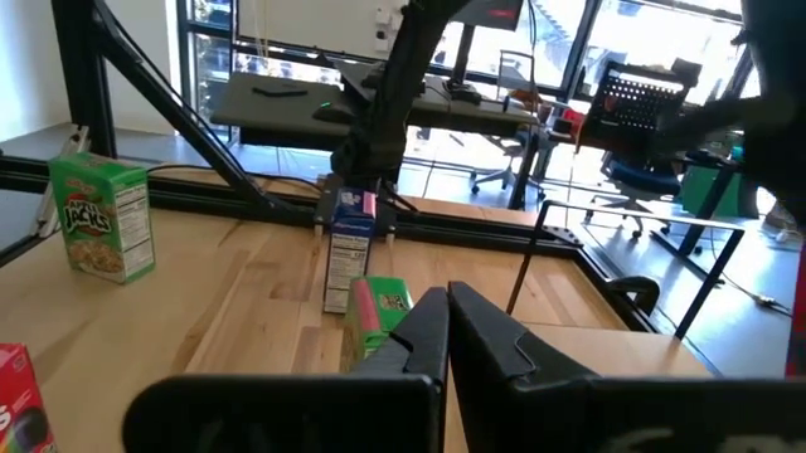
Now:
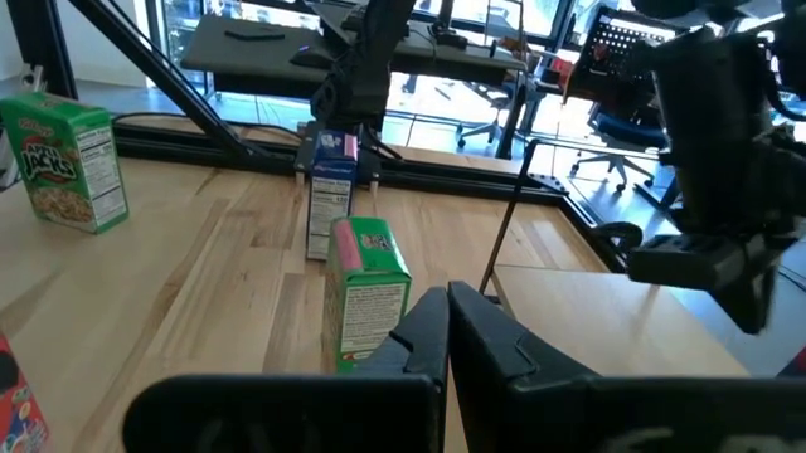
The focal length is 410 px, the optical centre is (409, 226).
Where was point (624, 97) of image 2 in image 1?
[635, 146]
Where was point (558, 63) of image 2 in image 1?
[569, 113]
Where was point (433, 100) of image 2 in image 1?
[448, 146]
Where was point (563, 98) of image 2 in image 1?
[575, 147]
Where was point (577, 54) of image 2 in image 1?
[588, 105]
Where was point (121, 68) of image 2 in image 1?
[152, 117]
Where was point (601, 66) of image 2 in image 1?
[612, 116]
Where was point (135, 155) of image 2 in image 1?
[165, 206]
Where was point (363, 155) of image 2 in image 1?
[380, 208]
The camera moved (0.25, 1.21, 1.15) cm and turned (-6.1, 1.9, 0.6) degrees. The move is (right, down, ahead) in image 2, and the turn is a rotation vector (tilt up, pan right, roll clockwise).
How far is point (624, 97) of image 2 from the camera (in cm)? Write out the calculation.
In image 1: (635, 146)
Lens distortion: small
Without the rotation = (635, 146) rotated by (6.1, -1.9, -0.6) degrees = (622, 99)
Parallax in x = 622 − 624 = -2 px, too small to triangulate
Depth by eye ≈ 223.4 cm
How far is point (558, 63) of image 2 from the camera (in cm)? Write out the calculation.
In image 1: (569, 113)
Lens distortion: small
Without the rotation = (569, 113) rotated by (6.1, -1.9, -0.6) degrees = (558, 65)
Parallax in y = 65 − 63 = 2 px, too small to triangulate
Depth by eye ≈ 225.8 cm
